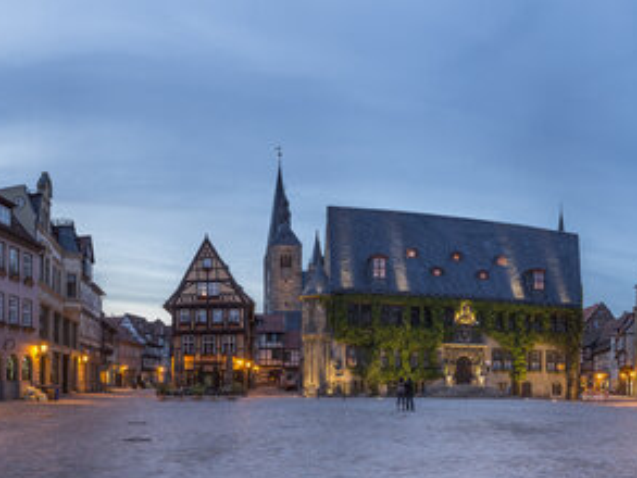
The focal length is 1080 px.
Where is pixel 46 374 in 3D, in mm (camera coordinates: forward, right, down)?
(63244, -15475, 7766)

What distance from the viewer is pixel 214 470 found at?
17.3 meters

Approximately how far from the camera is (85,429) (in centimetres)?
2803

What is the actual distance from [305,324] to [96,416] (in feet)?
145

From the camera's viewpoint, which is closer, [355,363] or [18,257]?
[18,257]

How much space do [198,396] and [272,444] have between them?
36.3m

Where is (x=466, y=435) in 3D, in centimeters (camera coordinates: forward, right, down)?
(2700, 372, 494)

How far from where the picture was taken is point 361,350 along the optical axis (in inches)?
3030

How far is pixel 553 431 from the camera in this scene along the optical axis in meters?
29.5

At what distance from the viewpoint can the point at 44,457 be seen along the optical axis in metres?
19.4

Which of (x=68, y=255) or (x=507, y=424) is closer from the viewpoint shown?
(x=507, y=424)

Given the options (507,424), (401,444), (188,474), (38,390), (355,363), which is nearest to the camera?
(188,474)

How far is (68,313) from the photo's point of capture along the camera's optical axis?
7311cm

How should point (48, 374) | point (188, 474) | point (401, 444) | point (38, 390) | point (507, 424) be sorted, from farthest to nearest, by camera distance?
point (48, 374) → point (38, 390) → point (507, 424) → point (401, 444) → point (188, 474)

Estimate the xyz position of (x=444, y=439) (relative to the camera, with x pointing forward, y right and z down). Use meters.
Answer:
(25.16, 2.95, 4.70)

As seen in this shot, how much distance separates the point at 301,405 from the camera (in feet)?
176

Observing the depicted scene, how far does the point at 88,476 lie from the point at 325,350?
61.3 meters

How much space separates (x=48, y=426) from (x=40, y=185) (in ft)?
127

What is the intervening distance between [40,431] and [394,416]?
16.3 m

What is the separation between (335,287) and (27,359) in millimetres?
26201

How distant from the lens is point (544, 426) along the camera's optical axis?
32003 mm

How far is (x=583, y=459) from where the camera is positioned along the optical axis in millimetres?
19737
